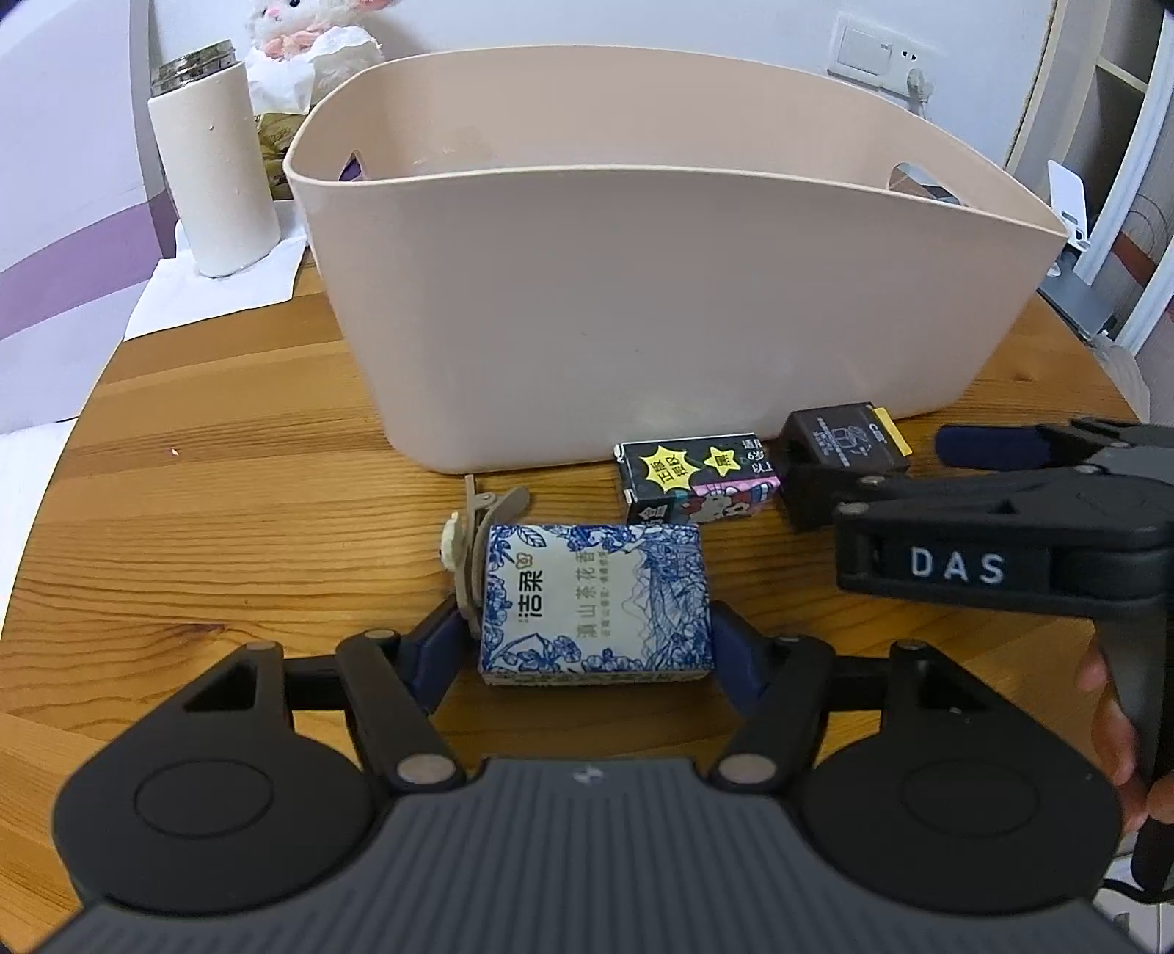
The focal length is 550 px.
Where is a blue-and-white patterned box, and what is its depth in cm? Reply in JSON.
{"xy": [595, 606], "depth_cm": 14.4}
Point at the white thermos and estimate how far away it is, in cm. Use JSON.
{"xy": [213, 162], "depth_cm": 22.5}
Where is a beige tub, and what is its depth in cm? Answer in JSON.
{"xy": [661, 294], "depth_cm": 13.3}
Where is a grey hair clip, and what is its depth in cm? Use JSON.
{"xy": [470, 547], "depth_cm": 15.6}
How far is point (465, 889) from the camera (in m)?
0.040
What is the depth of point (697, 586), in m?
0.147
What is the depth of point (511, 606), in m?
0.143
